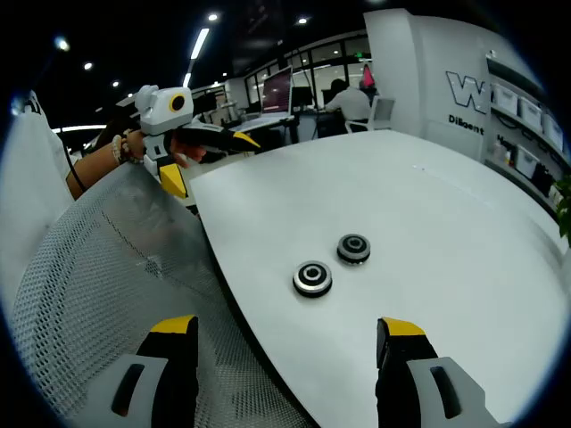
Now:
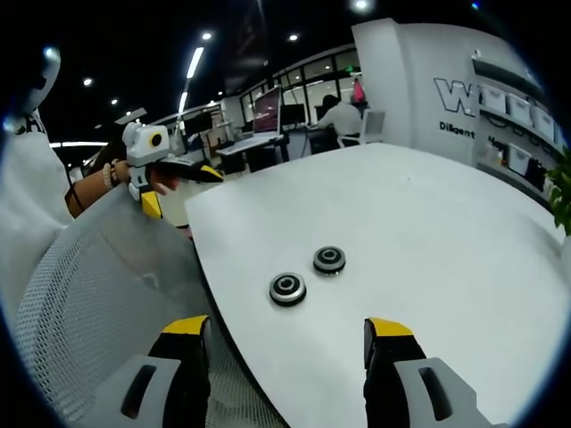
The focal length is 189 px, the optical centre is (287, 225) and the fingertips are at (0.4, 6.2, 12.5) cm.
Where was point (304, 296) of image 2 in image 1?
[330, 287]
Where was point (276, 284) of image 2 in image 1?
[301, 273]
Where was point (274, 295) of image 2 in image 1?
[298, 285]
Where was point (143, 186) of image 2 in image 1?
[161, 158]
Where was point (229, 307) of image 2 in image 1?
[248, 296]
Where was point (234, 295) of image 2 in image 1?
[254, 283]
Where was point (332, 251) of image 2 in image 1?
[357, 239]
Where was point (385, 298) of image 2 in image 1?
[406, 292]
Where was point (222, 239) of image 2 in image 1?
[235, 221]
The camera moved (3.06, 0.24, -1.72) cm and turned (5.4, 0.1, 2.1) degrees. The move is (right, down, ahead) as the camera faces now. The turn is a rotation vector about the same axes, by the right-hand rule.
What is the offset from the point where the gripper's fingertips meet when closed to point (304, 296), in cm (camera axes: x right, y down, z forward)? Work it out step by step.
In image 1: (330, 287)
Lens distortion: small
Corrected for the turn = (330, 287) rotated by (-5.4, -0.1, -2.1) degrees = (334, 306)
Disparity in x = 334 - 304 = 30 px
Pixels from centre = 334 - 287 = 47 px
Depth = (focal length · move right - pixels from centre · move ahead) / disparity = (189 · 3.06 - 47 · (-1.72)) / 30 = (578.34 - (-80.84)) / 30 = 659.18 / 30 = 22.0 cm
Right of the camera ≈ 2.1 cm
Down from the camera ≈ 8.7 cm
Offset = (right, down, depth) - fingertips = (2.1, 8.7, 22.0) - (0.4, 6.2, 12.5) = (1.7, 2.5, 9.5) cm
Is that point where the fingertips would close? no
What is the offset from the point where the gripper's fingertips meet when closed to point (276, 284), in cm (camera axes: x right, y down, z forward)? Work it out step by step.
In image 1: (301, 273)
Lens distortion: small
Corrected for the turn = (301, 273) rotated by (-5.4, -0.1, -2.1) degrees = (303, 292)
Disparity in x = 303 - 276 = 27 px
Pixels from centre = 303 - 287 = 16 px
Depth = (focal length · move right - pixels from centre · move ahead) / disparity = (189 · 3.06 - 16 · (-1.72)) / 27 = (578.34 - (-27.52)) / 27 = 605.86 / 27 = 22.4 cm
Right of the camera ≈ -1.5 cm
Down from the camera ≈ 7.3 cm
Offset = (right, down, depth) - fingertips = (-1.5, 7.3, 22.4) - (0.4, 6.2, 12.5) = (-1.9, 1.1, 9.9) cm
Is that point where the fingertips would close? no
